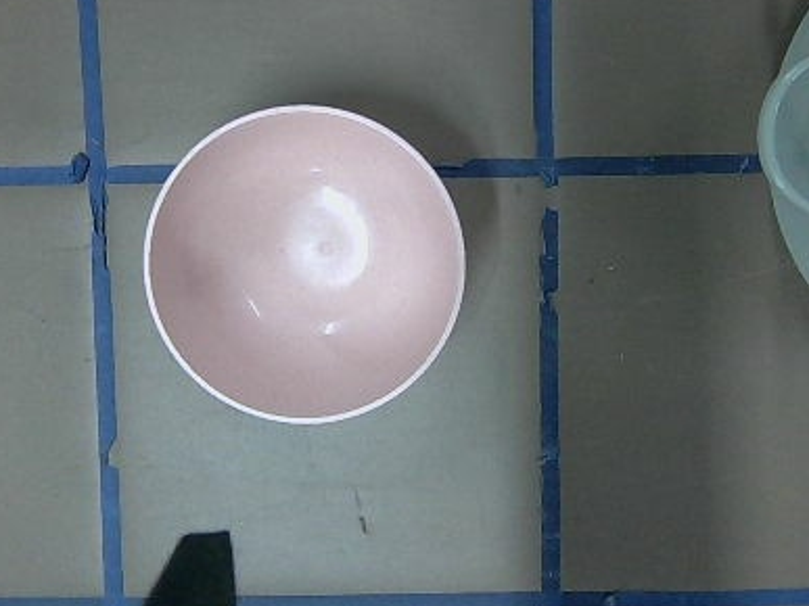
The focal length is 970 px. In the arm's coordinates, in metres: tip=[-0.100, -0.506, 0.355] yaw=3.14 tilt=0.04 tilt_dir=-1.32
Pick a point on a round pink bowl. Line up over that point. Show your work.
Round pink bowl: at (306, 255)
Going straight down, the gripper lands at: (479, 268)
Offset right in the image ≈ -0.091 m
Offset up in the image ≈ 0.008 m
Image right, in the arm's axes = (cos(yaw), sin(yaw)) = (cos(3.14), sin(3.14)) = (-1.000, 0.002)
Image up, in the arm's axes = (-sin(yaw), cos(yaw)) = (-0.002, -1.000)
Move = offset right × image right + offset up × image up = -0.091 × (-1.000, 0.002) + 0.008 × (-0.002, -1.000) = (0.091, -0.008) m
Target = tip + move = (-0.100, -0.506) + (0.091, -0.008) = (-0.009, -0.514) m
Length of the move = √(0.091² + (-0.008)²) = 0.091 m
Already lined up (within 0.02 m)? 0.091 ≥ 0.02, so no
